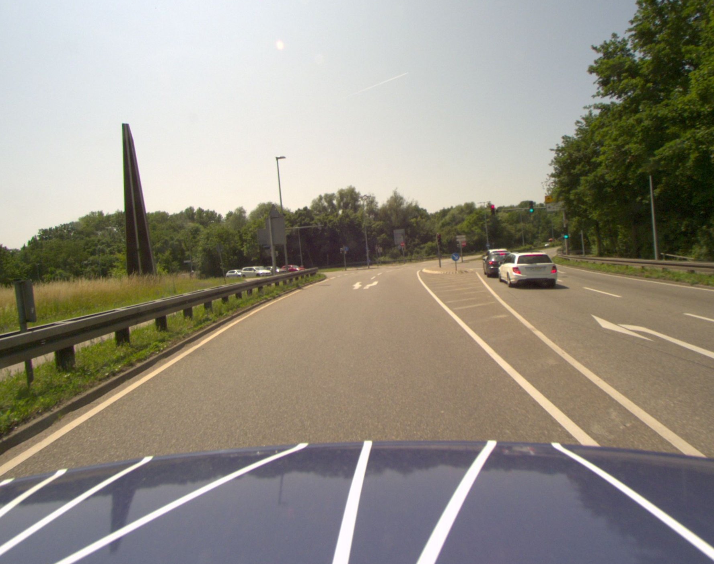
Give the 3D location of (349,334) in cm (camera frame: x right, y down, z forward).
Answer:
(-16, 111, 795)

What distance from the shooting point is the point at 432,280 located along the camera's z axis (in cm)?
2163

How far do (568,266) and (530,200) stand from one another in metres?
9.07

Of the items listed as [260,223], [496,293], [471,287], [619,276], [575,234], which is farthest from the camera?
[260,223]

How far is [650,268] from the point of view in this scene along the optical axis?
16737 mm

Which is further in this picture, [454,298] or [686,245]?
[686,245]

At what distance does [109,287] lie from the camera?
53.4 ft

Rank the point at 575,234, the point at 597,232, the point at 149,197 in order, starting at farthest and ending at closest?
the point at 575,234 > the point at 597,232 > the point at 149,197

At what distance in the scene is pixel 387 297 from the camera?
14.2m

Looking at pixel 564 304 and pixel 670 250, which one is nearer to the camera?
pixel 564 304

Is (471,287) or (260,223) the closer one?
(471,287)

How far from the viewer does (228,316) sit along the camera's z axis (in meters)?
10.4

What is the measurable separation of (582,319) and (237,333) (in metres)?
7.94

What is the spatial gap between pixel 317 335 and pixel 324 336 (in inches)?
8.5

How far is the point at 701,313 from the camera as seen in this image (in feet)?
27.7

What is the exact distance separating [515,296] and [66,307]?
52.9ft

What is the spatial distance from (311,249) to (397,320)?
7178cm

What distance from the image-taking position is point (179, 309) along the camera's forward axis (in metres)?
7.65

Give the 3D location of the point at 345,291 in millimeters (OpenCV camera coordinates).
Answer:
(-532, 434, 17472)

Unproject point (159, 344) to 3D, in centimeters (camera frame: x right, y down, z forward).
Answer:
(-374, 116, 717)

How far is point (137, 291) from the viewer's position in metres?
18.6

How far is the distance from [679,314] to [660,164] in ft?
30.7

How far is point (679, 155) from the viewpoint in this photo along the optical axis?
1323cm
